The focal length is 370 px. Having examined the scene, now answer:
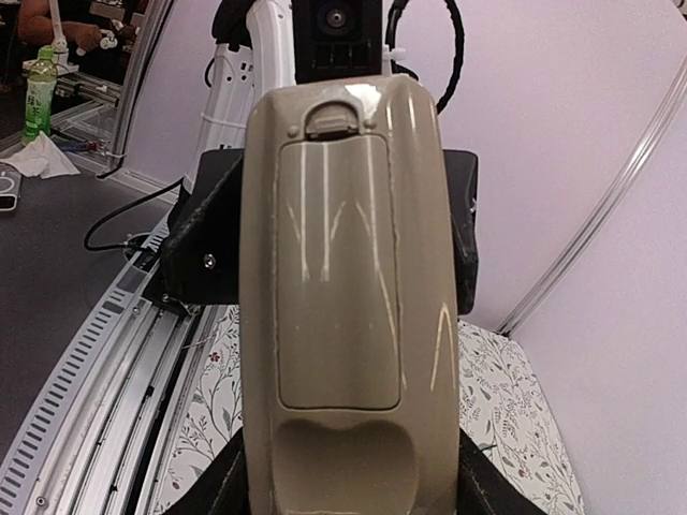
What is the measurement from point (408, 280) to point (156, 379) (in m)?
0.406

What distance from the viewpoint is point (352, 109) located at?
0.248 feet

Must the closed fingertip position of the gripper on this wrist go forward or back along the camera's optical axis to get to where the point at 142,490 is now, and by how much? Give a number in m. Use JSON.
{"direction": "forward", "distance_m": 0.172}

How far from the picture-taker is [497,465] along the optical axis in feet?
1.613

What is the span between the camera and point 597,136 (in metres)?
0.640

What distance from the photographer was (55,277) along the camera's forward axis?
38.8 cm

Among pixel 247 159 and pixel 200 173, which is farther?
pixel 200 173

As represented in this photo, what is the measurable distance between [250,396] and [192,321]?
446mm

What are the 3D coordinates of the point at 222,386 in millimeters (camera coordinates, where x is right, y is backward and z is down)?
(-149, -411, 160)

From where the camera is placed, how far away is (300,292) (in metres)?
0.068

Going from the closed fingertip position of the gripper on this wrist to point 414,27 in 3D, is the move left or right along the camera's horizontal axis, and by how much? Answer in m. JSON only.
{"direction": "right", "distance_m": 0.120}

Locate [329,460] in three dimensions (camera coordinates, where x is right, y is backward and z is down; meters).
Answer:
(-0.003, -0.062, 0.039)

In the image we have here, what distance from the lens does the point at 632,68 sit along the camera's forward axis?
1.798ft

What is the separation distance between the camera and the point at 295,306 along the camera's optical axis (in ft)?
0.223

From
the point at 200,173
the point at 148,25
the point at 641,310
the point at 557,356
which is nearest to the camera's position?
the point at 200,173

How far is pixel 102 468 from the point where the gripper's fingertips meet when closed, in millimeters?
326

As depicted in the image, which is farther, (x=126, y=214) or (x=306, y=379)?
(x=126, y=214)

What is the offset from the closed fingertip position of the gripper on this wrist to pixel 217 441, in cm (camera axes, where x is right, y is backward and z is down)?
(-14.1, -25.6, 15.2)

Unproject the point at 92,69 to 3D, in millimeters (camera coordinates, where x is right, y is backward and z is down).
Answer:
(-825, -893, -609)

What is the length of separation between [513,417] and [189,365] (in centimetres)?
57.8

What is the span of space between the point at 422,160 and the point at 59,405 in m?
0.412

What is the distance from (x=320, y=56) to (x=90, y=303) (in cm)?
44.0

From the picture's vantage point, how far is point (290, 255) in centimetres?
7.0

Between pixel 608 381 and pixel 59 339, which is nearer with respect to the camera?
pixel 59 339

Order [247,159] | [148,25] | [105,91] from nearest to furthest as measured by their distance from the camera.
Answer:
1. [247,159]
2. [148,25]
3. [105,91]

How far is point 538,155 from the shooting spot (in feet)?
2.201

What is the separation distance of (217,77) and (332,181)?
1.326ft
